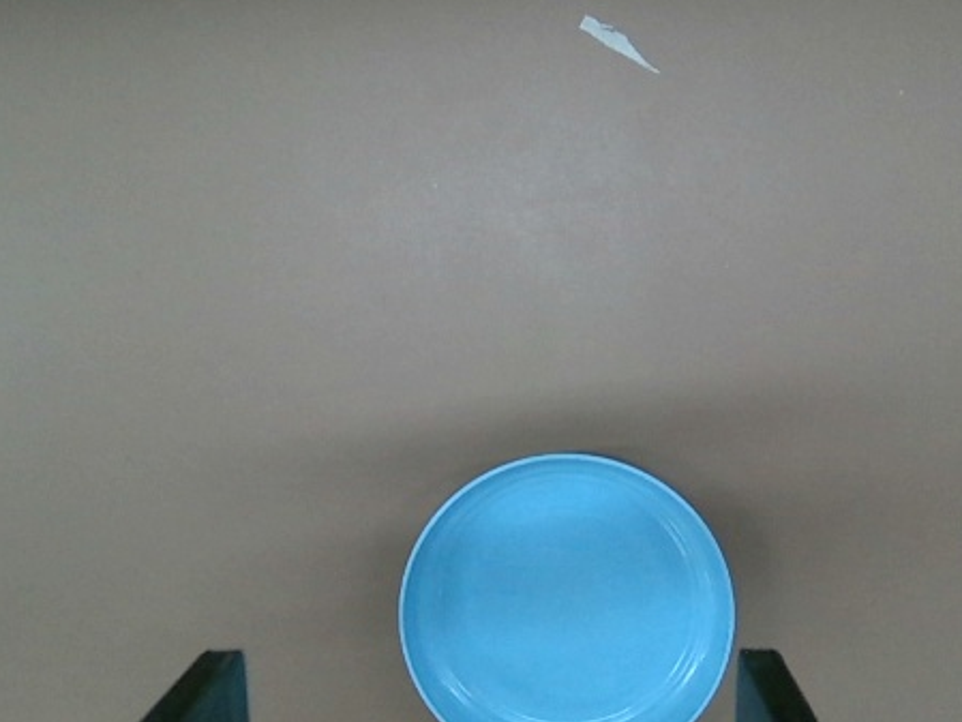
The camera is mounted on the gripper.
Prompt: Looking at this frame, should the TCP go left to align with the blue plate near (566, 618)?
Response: nope

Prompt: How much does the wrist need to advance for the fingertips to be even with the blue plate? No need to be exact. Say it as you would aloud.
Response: thirty-three centimetres

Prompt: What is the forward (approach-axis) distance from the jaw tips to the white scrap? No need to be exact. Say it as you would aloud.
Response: thirty-four centimetres

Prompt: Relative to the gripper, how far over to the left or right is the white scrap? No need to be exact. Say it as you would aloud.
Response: four centimetres right

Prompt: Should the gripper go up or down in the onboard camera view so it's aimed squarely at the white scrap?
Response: up

